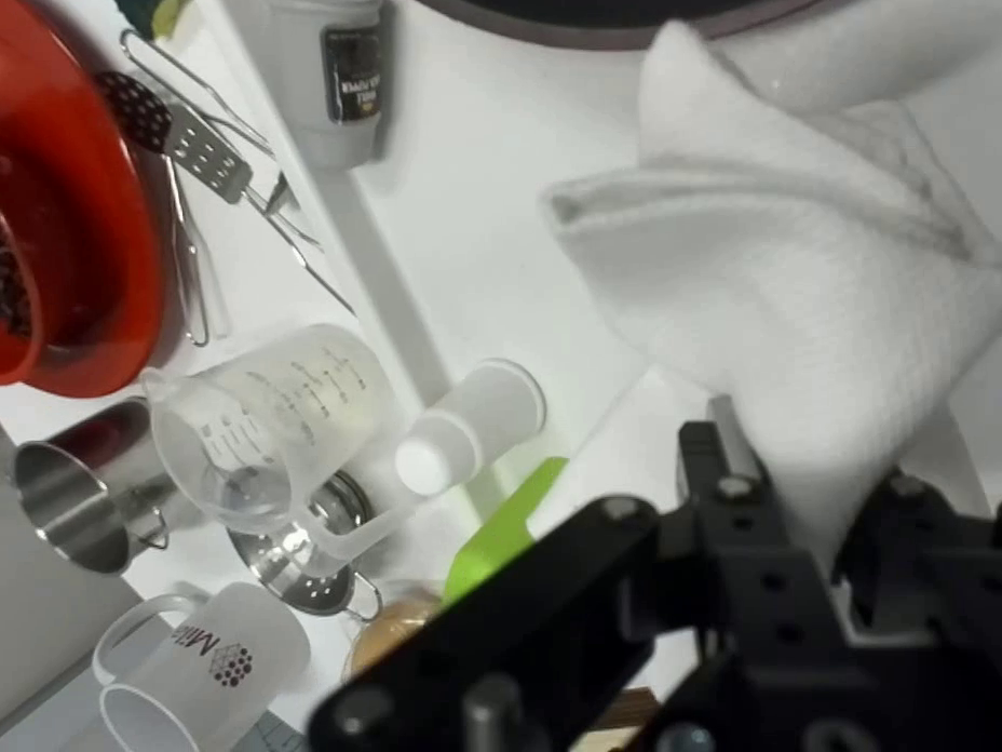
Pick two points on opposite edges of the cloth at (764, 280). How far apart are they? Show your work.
Actual size: about 6.9 cm
Opposite edges: (666, 370), (922, 138)
Size in pixels = sqrt((922 - 666)^2 + (370 - 138)^2) = 345 px
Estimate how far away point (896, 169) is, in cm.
14.3
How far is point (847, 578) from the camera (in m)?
0.136
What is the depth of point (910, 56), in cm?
26.1
